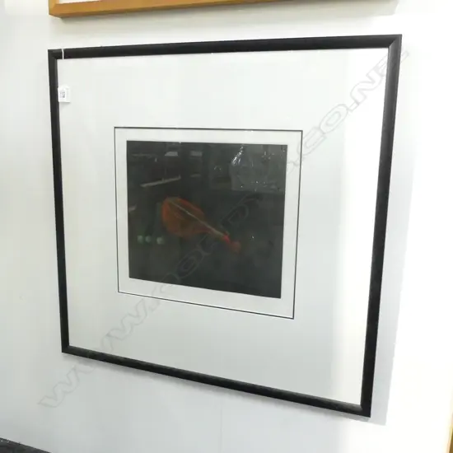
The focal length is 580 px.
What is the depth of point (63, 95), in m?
1.270
